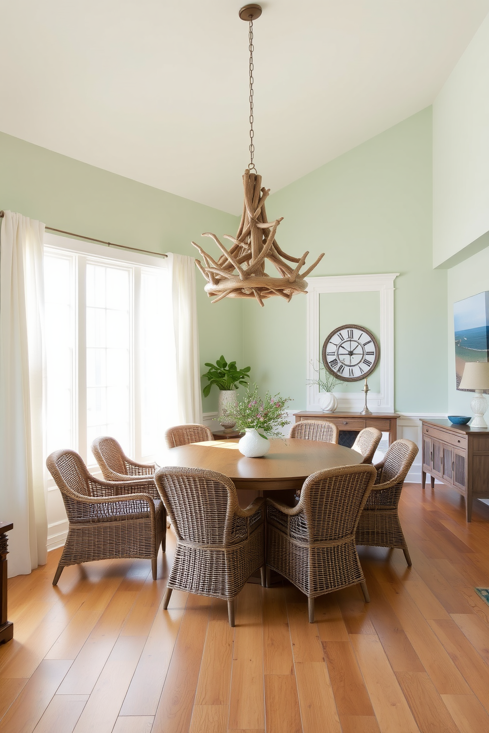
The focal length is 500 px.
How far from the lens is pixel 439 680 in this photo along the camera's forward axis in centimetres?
226

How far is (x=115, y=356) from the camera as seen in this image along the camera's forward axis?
4867mm

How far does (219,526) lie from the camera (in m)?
2.77

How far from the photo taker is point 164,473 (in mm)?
2699

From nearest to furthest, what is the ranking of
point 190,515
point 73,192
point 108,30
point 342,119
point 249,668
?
point 249,668
point 190,515
point 108,30
point 73,192
point 342,119

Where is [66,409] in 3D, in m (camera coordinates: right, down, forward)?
(-1.55, 0.38, 4.38)

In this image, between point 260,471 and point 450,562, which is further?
point 450,562

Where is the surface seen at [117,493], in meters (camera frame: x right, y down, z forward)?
(-0.91, 0.91, 3.59)

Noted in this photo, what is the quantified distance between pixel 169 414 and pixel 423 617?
10.2 feet

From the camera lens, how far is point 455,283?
19.4 feet

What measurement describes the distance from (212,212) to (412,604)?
4.76 m

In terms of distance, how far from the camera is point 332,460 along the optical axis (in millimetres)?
3434

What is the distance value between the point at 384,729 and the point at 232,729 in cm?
59

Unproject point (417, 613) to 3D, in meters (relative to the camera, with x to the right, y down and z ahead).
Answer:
(0.99, 1.42, 2.89)

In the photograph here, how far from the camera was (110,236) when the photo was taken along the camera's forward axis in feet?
15.5

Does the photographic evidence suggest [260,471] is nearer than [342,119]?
Yes

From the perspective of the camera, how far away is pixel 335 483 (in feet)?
8.96

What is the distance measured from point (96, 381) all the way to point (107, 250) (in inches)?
48.0

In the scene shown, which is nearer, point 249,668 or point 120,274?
point 249,668

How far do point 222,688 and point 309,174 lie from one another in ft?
19.3

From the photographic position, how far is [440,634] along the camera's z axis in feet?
8.73

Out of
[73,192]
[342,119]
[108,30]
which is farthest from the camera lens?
[342,119]

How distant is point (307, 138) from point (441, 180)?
1.62 m
